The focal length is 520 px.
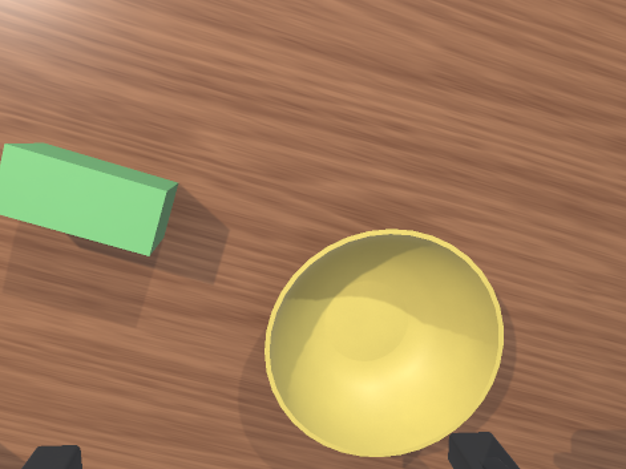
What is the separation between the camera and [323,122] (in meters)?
0.347

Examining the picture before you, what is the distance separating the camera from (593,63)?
14.38 inches

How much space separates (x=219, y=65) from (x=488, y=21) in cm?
17.5

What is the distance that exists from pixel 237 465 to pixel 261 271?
15.1 cm

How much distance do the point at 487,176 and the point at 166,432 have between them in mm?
291

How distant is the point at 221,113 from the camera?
33.6 centimetres

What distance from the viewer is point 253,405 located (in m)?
0.376

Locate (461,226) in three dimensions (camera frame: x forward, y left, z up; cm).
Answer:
(37.3, -10.3, 0.5)

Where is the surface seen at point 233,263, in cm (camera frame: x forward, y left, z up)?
(35.5, 5.5, -2.0)

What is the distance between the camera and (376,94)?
34.9cm

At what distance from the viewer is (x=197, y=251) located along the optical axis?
0.350m

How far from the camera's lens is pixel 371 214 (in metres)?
0.362

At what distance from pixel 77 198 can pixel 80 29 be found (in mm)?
115

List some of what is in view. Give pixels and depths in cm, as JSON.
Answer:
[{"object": "bowl", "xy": [384, 343], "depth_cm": 37.6}, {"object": "block", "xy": [83, 197], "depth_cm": 27.8}]

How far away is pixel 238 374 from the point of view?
37.0 centimetres
